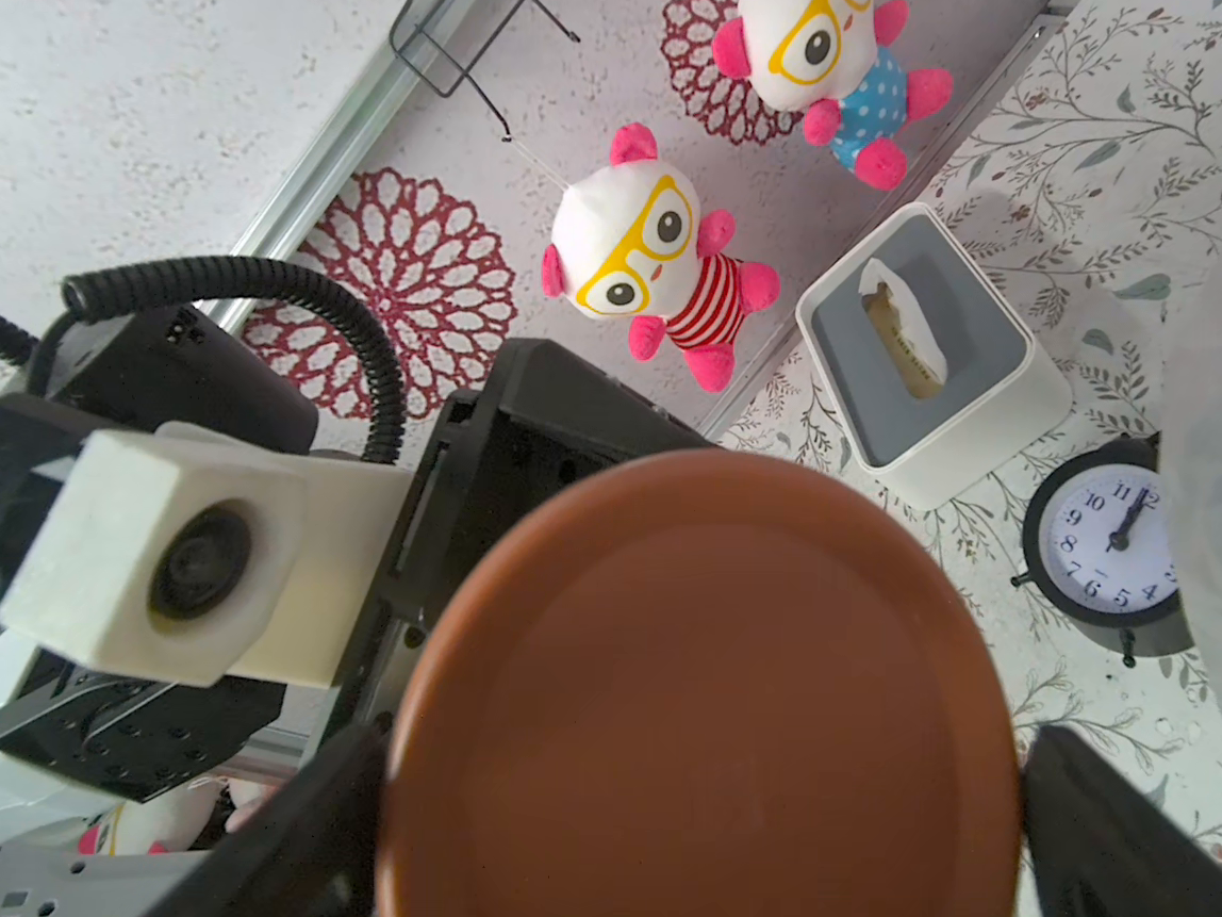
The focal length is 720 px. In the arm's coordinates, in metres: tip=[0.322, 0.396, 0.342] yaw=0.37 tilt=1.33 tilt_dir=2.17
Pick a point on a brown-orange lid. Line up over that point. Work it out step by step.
Brown-orange lid: at (700, 736)
Spot straight below the gripper: (712, 772)
Gap right in the image ≈ 0.009 m
Gap up in the image ≈ 0.000 m
Image right, in the arm's axes = (cos(yaw), sin(yaw)) = (cos(0.37), sin(0.37)) = (0.932, 0.362)
Image up, in the arm's axes = (-sin(yaw), cos(yaw)) = (-0.362, 0.932)
Move = gap right × image right + gap up × image up = 0.009 × (0.932, 0.362) + 0.000 × (-0.362, 0.932) = (0.008, 0.003) m
New position = tip + move = (0.322, 0.396) + (0.008, 0.003) = (0.330, 0.399) m
Length of the move = √(0.008² + 0.003²) = 0.009 m
Lined up before the move (within 0.02 m)? 0.009 < 0.02, so yes
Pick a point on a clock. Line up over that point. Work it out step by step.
Clock: at (1116, 541)
Spot straight below the gripper: (712, 772)
Gap right in the image ≈ 0.011 m
Gap up in the image ≈ 0.161 m
Image right, in the arm's axes = (cos(yaw), sin(yaw)) = (cos(0.37), sin(0.37)) = (0.932, 0.362)
Image up, in the arm's axes = (-sin(yaw), cos(yaw)) = (-0.362, 0.932)
Move = gap right × image right + gap up × image up = 0.011 × (0.932, 0.362) + 0.161 × (-0.362, 0.932) = (-0.048, 0.154) m
New position = tip + move = (0.322, 0.396) + (-0.048, 0.154) = (0.274, 0.550) m
Length of the move = √((-0.048)² + 0.154²) = 0.161 m
Lined up before the move (within 0.02 m)? 0.161 ≥ 0.02, so no
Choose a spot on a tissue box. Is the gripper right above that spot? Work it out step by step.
Tissue box: at (931, 358)
Spot straight below the gripper: (712, 772)
Gap right in the image ≈ -0.043 m (measured parallel to the ground, though from here the point appears right of the landing spot)
Gap up in the image ≈ 0.293 m
Image right, in the arm's axes = (cos(yaw), sin(yaw)) = (cos(0.37), sin(0.37)) = (0.932, 0.362)
Image up, in the arm's axes = (-sin(yaw), cos(yaw)) = (-0.362, 0.932)
Move = gap right × image right + gap up × image up = -0.043 × (0.932, 0.362) + 0.293 × (-0.362, 0.932) = (-0.146, 0.258) m
New position = tip + move = (0.322, 0.396) + (-0.146, 0.258) = (0.176, 0.654) m
Length of the move = √((-0.146)² + 0.258²) = 0.296 m
Lined up (within 0.02 m)? 0.296 ≥ 0.02, so no
